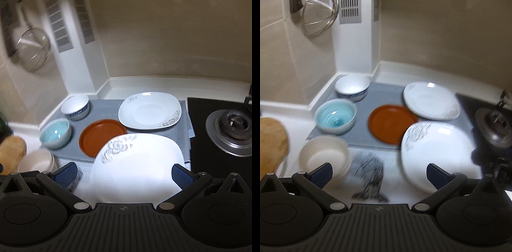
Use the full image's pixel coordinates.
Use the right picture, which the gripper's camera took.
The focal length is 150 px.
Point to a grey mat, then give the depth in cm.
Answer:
[363,104], 49.7 cm

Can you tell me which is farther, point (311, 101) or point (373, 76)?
point (373, 76)

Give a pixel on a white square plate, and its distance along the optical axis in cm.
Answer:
(431,101), 52.8 cm

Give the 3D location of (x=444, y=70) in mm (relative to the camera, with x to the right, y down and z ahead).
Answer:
(332, -318, 732)

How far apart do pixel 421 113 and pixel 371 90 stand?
0.229m

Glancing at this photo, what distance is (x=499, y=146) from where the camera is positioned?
1.294 ft

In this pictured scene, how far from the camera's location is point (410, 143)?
37.5 cm

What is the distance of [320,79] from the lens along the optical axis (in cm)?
45.5

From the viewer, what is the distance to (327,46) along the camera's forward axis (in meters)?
0.448

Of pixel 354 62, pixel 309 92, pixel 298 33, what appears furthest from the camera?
pixel 354 62

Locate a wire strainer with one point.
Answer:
[320, 17]

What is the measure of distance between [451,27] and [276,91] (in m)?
0.808

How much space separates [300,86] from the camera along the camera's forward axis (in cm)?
35.5

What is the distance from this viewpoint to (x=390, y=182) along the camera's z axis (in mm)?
315

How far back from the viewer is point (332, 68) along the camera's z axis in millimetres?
532

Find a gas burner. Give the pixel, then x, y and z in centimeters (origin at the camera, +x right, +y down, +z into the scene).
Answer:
(497, 127), at (40.7, 0.2, 41.7)

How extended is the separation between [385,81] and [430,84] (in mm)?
210

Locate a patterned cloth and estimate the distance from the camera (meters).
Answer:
(371,174), 0.325 meters

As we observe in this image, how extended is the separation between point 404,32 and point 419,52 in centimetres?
13.2

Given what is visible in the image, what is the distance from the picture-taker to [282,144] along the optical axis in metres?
0.350

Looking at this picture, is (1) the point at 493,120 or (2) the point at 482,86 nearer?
(1) the point at 493,120

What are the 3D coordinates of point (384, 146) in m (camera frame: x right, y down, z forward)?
(-0.005, 0.053, 0.381)

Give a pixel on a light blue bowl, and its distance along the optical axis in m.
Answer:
(335, 116), 0.431 m
